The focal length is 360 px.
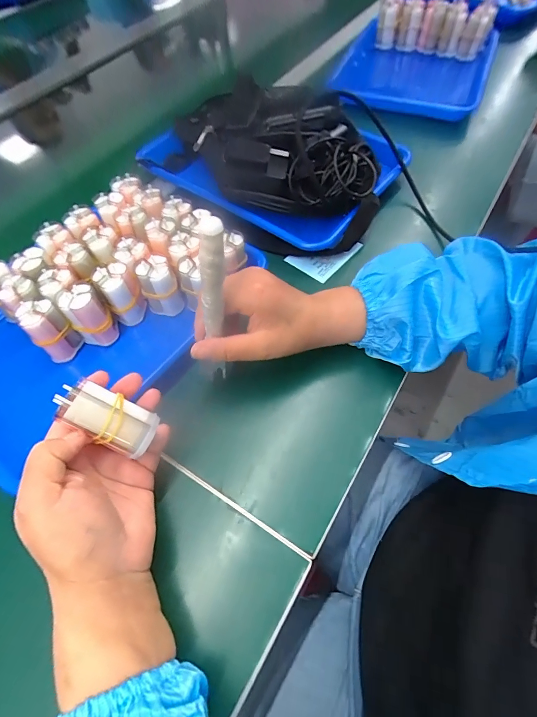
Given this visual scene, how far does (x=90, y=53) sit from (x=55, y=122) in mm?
318

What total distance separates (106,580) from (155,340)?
0.830ft

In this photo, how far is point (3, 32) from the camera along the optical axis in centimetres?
117.6

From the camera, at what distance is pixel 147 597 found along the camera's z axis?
234 mm

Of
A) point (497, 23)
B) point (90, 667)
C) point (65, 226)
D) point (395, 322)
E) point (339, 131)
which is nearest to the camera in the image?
point (90, 667)

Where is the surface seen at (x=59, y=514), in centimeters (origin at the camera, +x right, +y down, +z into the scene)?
(-12.4, 9.2, 21.3)

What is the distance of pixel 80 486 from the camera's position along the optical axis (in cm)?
23.1

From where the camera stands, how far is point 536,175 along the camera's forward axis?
783mm

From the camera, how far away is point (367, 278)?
1.155 ft

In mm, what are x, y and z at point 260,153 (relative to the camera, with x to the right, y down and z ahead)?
(-10, -255, 445)

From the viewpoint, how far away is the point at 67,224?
0.393 m

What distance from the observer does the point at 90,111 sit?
56.72 inches

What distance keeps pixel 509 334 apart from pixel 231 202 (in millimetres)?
347

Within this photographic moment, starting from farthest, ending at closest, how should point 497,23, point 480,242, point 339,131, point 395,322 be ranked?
1. point 497,23
2. point 339,131
3. point 480,242
4. point 395,322

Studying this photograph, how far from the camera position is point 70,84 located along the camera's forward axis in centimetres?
129.2

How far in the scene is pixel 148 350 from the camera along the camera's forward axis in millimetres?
420

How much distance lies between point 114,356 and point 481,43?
0.837 meters

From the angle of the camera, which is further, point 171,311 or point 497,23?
point 497,23

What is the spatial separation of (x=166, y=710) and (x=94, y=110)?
72.30 inches

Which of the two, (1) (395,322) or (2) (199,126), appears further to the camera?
(2) (199,126)

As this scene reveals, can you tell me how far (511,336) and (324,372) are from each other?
17.6 centimetres

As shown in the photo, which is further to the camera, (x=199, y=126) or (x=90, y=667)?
(x=199, y=126)

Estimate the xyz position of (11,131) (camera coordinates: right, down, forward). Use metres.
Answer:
(-1.040, -0.916, 1.450)
